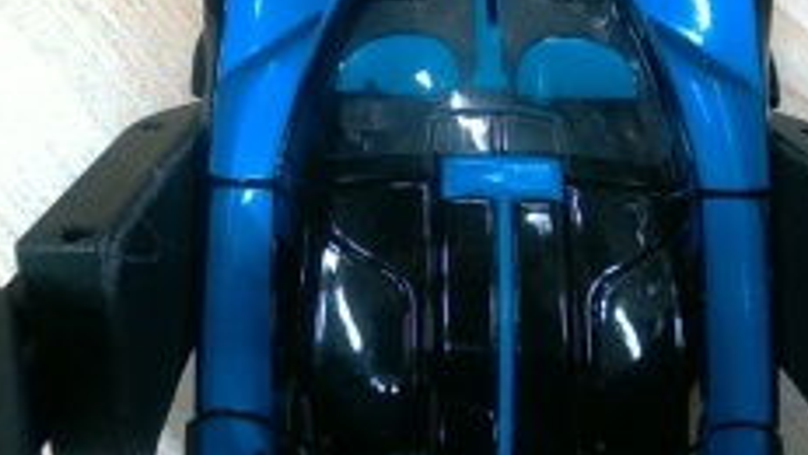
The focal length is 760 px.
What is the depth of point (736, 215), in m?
0.073
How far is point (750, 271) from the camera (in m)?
0.072
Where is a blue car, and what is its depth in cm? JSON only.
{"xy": [484, 68], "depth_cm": 8.2}
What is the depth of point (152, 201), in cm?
6.9
